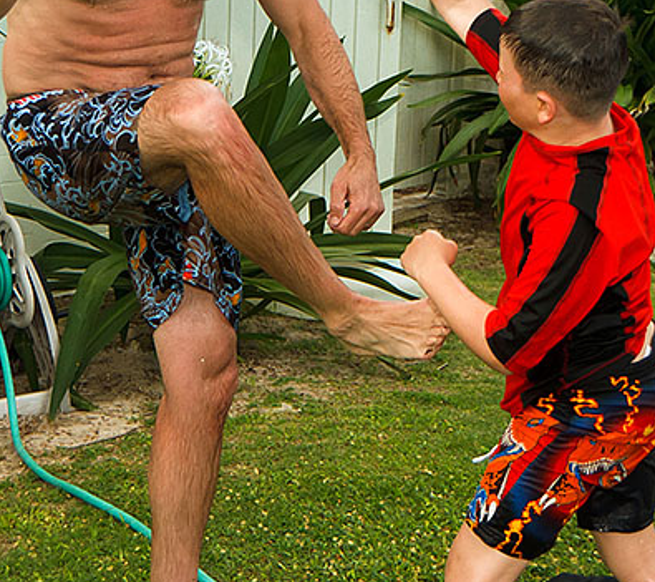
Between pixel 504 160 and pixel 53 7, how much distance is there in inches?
197

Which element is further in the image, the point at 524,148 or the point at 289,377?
the point at 289,377

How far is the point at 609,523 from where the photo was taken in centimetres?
277

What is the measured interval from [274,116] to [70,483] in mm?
1597

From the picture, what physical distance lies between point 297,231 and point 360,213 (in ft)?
1.29

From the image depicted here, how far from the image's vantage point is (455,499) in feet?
13.7

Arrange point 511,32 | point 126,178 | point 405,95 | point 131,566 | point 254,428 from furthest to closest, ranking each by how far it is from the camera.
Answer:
point 405,95 > point 254,428 > point 131,566 > point 126,178 > point 511,32

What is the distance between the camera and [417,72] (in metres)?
8.21

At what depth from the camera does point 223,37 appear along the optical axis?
607 cm

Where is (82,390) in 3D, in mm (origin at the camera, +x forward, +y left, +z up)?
(5109, 799, -323)

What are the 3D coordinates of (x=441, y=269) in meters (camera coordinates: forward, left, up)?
(2.62, -0.19, 0.04)

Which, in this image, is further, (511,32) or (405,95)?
(405,95)

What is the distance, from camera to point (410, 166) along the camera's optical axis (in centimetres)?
836

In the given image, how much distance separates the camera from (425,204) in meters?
8.17

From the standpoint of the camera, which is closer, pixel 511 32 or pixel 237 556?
pixel 511 32

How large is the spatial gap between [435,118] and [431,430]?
3671 millimetres

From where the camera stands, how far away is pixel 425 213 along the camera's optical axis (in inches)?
315

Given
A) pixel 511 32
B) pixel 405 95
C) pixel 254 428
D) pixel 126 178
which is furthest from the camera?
pixel 405 95

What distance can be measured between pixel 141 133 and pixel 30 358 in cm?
219

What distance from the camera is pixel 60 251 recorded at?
17.4ft

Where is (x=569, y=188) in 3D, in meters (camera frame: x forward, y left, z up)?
(2.48, -0.39, 0.16)

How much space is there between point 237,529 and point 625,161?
5.76 feet

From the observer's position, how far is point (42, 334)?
16.0 ft
